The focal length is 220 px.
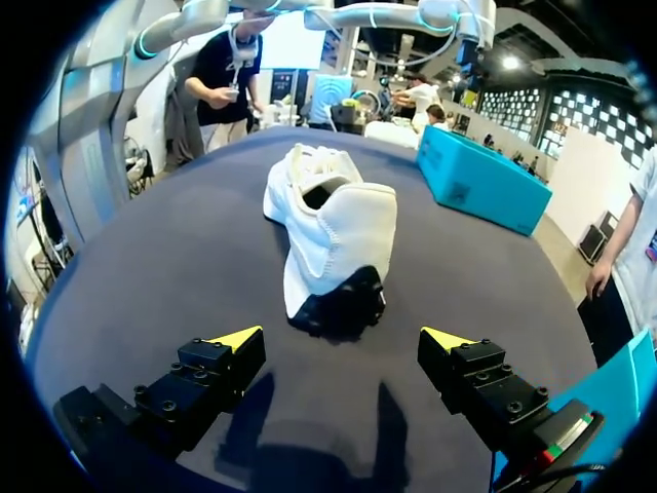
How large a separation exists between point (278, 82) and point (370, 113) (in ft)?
8.784

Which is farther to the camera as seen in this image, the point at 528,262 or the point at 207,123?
the point at 207,123

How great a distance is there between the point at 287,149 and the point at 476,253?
0.548 meters

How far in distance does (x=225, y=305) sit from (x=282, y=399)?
0.102 m

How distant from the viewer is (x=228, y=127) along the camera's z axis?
1157 mm

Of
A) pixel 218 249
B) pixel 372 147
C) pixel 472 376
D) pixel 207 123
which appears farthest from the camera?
pixel 207 123

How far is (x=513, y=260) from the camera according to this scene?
0.314 meters

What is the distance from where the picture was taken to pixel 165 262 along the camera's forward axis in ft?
0.649

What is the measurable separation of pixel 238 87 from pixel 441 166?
1477 millimetres

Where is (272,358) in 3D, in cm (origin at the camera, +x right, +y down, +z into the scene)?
(-5.6, 8.5, 15.1)

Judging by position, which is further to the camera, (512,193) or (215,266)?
(512,193)

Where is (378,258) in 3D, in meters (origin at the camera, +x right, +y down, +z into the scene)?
(0.022, 0.004, 0.133)

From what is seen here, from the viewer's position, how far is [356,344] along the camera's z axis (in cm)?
17.3

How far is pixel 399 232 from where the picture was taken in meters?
0.313

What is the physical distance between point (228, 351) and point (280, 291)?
12.9 cm

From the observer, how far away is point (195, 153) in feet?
6.871

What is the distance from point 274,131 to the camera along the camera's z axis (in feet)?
2.487

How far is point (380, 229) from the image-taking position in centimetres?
12.8

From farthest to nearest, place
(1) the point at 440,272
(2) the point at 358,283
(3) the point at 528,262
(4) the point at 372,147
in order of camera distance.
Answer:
(4) the point at 372,147 > (3) the point at 528,262 > (1) the point at 440,272 > (2) the point at 358,283

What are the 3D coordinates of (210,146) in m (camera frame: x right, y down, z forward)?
(-0.901, -0.725, 1.145)

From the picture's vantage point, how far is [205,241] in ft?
0.775

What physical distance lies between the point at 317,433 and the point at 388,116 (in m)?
3.605
